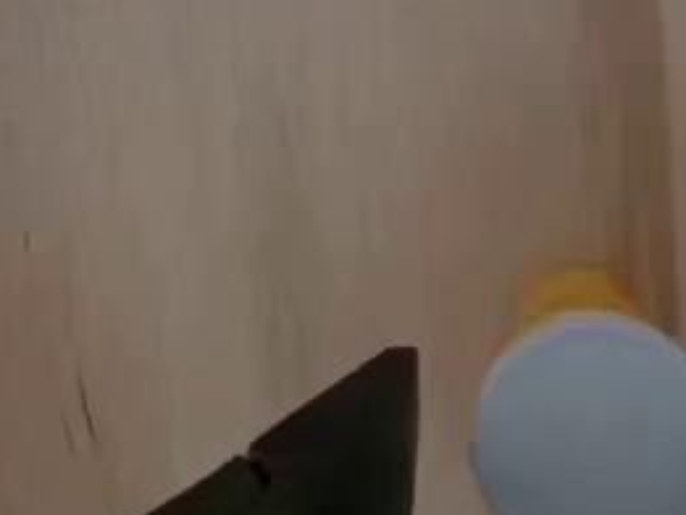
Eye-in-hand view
Is the point at 93,282 set back farther from the camera than the medicine bottle at 597,434? Reply YES or NO.
YES.
Can you measure the point at 555,161 to the medicine bottle at 597,434? Answer in cm.
About 7.2 cm.
Could you estimate how far the point at 277,258 is from the camera? Answer in cm.
About 15.9 cm.
how far apart the point at 93,282 and the point at 277,258
Answer in cm.
About 3.5 cm.
Camera-to-point at 555,161 range? Answer in cm.
About 14.7 cm.
